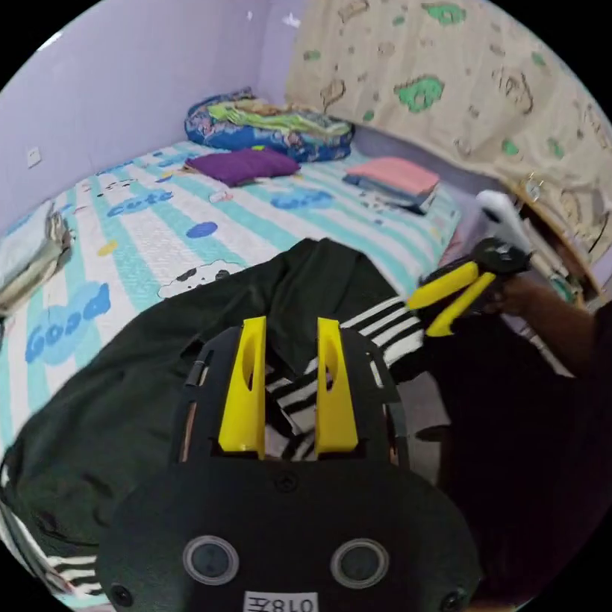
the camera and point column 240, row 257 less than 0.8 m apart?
Yes

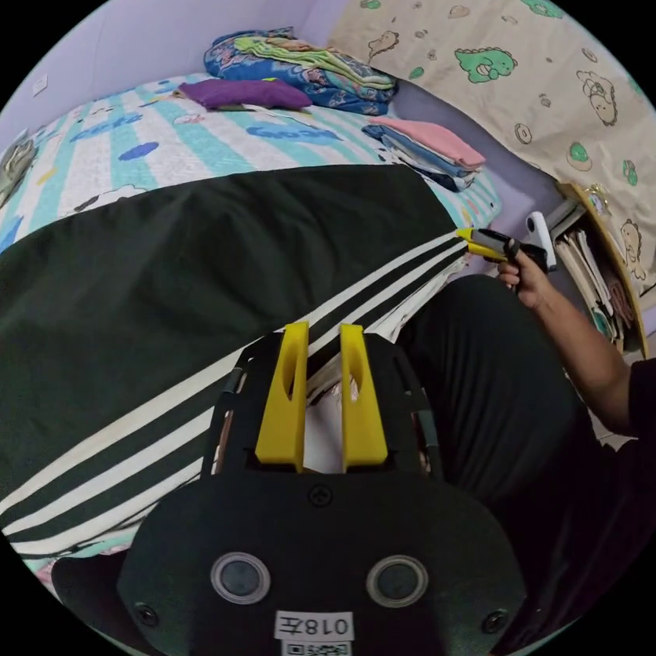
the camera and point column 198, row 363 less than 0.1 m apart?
No

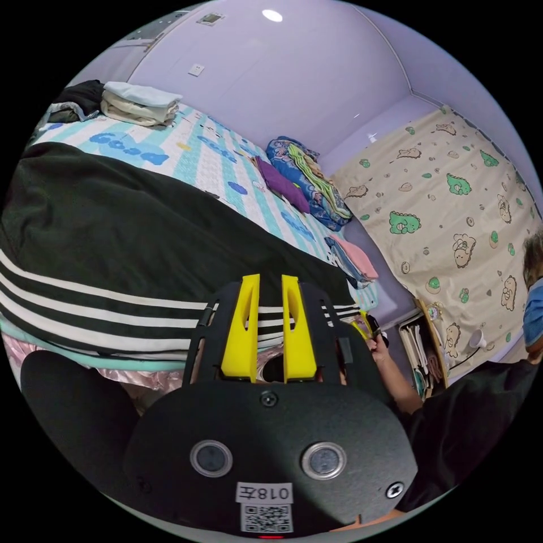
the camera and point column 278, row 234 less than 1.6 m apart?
Yes

